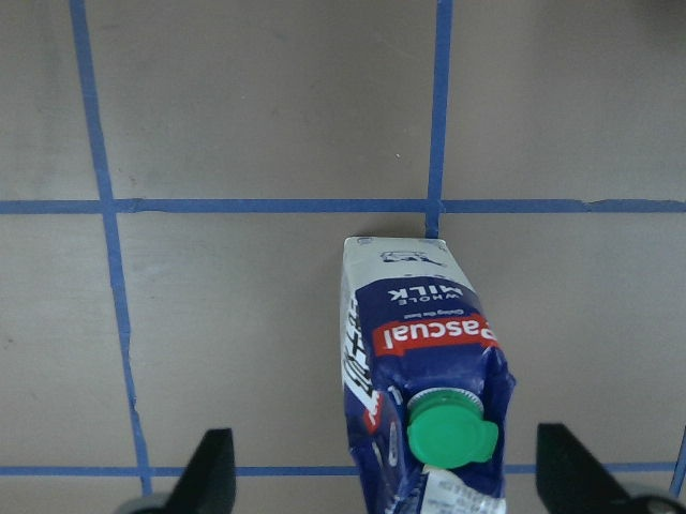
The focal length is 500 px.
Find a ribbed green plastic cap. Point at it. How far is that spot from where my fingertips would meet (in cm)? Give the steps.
Where the fingertips would meet: at (381, 436), depth: about 16.0 cm
Ribbed green plastic cap: at (448, 433), depth: about 19.8 cm
Forward = object depth - fingertip depth = 19.8 - 16.0 = 3.8 cm
Right of the fingertips: about 2.9 cm
Down from the fingertips: about 1.3 cm
Total distance = sqrt(forward^2 + right^2 + down^2) = sqrt(3.8^2 + 2.9^2 + 1.3^2) = 5.0 cm
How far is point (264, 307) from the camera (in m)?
0.392
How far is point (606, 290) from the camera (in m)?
0.390
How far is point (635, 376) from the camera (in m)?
0.415
